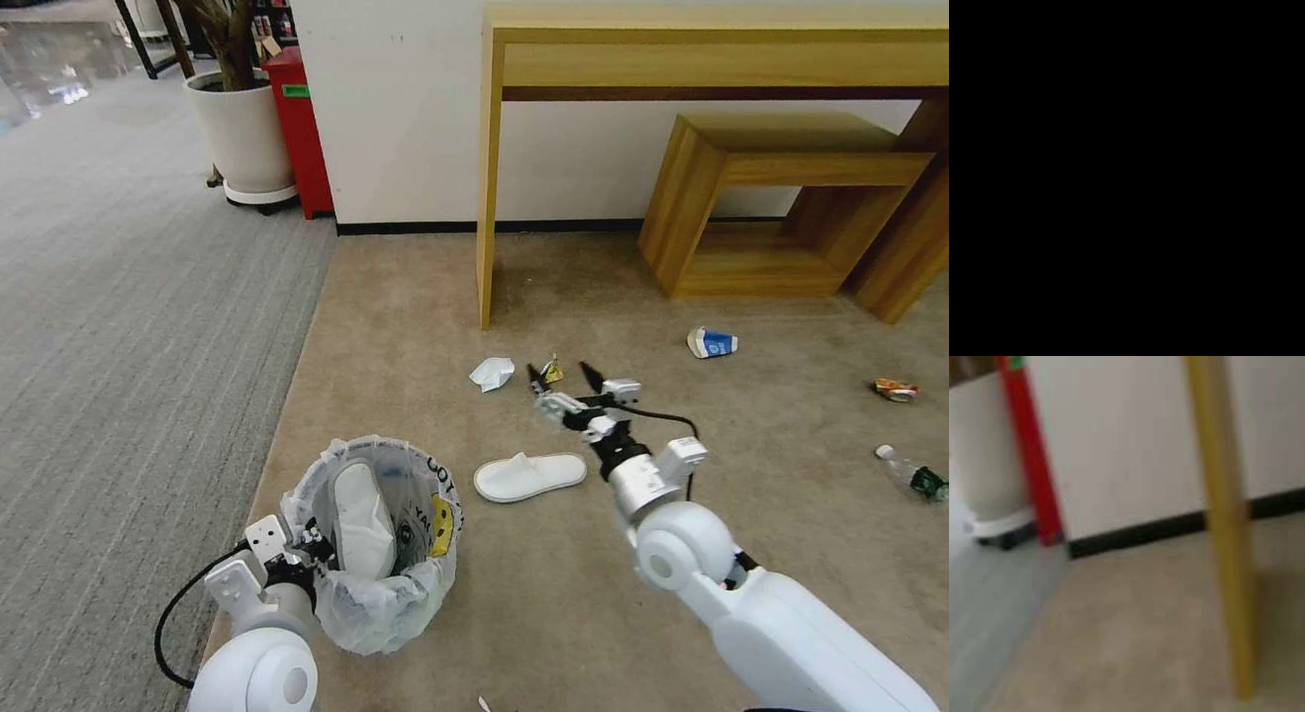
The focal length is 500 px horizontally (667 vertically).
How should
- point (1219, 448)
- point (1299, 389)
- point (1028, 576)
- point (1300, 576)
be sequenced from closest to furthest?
point (1219, 448) → point (1300, 576) → point (1299, 389) → point (1028, 576)

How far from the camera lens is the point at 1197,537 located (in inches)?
54.52

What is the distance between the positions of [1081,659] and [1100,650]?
4.5 cm

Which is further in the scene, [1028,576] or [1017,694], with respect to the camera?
[1028,576]

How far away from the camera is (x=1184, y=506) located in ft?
4.61

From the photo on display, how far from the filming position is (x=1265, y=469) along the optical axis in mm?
1334

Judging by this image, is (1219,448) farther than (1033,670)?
No

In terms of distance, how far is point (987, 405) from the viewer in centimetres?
165.8

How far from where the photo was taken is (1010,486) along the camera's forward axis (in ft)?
5.76

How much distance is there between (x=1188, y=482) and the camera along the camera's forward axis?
1.38 meters

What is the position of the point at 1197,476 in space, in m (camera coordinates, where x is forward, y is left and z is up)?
(1.373, -0.193, 0.118)

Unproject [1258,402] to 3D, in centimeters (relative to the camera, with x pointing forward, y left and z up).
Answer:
(129.9, -33.9, 25.5)

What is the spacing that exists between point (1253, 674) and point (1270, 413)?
2.071ft

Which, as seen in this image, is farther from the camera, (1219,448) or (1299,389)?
(1299,389)

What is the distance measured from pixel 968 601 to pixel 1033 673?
0.54 meters

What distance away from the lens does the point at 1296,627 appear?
3.044ft

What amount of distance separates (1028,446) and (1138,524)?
46.2 cm

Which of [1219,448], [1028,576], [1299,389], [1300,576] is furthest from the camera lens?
[1028,576]

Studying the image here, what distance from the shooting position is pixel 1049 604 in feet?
4.36

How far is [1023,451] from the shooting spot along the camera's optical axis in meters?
1.67

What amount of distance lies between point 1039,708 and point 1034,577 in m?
0.59

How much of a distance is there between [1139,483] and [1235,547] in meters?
0.63

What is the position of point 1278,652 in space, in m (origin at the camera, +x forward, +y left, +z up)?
(0.885, -0.271, -0.162)
